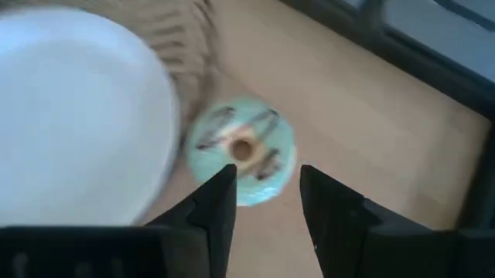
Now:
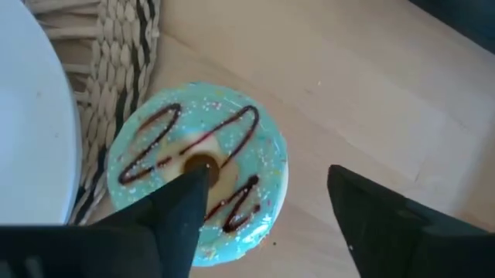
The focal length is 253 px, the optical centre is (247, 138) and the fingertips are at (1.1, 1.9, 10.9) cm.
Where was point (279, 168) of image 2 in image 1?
[290, 144]
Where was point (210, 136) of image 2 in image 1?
[251, 125]
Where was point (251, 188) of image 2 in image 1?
[274, 156]
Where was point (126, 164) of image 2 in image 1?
[200, 137]
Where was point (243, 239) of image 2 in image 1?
[268, 187]
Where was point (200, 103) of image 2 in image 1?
[245, 107]
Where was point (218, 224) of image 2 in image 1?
[253, 174]
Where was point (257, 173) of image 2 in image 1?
[277, 147]
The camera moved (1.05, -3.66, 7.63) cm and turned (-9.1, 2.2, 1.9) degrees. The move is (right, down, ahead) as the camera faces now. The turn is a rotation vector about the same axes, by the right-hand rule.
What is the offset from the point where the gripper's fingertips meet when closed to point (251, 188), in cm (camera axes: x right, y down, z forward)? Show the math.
Same point in image 1: (274, 156)
Lens distortion: small
With the camera's turn undone = (274, 156) rotated by (9.1, -2.2, -1.9) degrees = (264, 115)
Parallax in y = 115 − 188 = -73 px
Pixels from centre = 115 − 138 = -23 px
Depth = (focal length × move down − pixels from centre × move ahead) / parallax = (253 × (-3.66) − (-23) × 7.63) / (-73) = (-925.98 − (-175.49)) / (-73) = -750.49 / (-73) = 10.3 cm
Right of the camera = (x − centre x) × depth / focal length = (251 − 247) × 10.3 / 253 = 0.2 cm
Down from the camera = (y − centre y) × depth / focal length = (188 − 138) × 10.3 / 253 = 2.0 cm
From the fingertips = (right, down, depth) − fingertips = (0.2, 2.0, 10.3) − (1.1, 1.9, 10.9) = (-0.9, 0.1, -0.6) cm
Would closing now pinch that exact spot? yes
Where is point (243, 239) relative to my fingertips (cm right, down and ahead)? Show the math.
Same point in image 1: (268, 187)
Lens distortion: small
With the camera's turn undone = (268, 187) rotated by (9.1, -2.2, -1.9) degrees = (259, 146)
Parallax in y = 146 − 239 = -93 px
Pixels from centre = 146 − 138 = 8 px
Depth = (focal length × move down − pixels from centre × move ahead) / parallax = (253 × (-3.66) − 8 × 7.63) / (-93) = (-925.98 − 61.04) / (-93) = -987.02 / (-93) = 10.6 cm
Right of the camera = (x − centre x) × depth / focal length = (243 − 247) × 10.6 / 253 = -0.2 cm
Down from the camera = (y − centre y) × depth / focal length = (239 − 138) × 10.6 / 253 = 4.2 cm
From the fingertips = (right, down, depth) − fingertips = (-0.2, 4.2, 10.6) − (1.1, 1.9, 10.9) = (-1.3, 2.3, -0.3) cm
Would closing now pinch that exact spot? no
